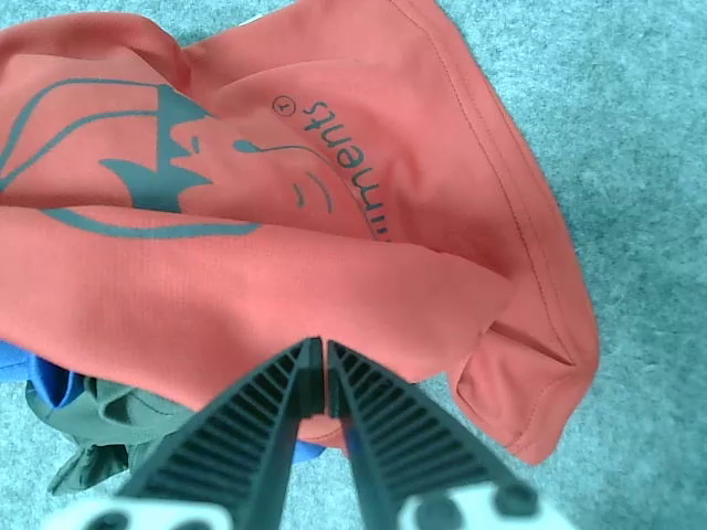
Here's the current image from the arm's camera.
the spot at pixel (310, 136) distance from viewpoint: 247 mm
lens-to-spot at pixel (245, 468) distance: 89 mm
lens-to-spot at pixel (157, 465) distance: 85 mm
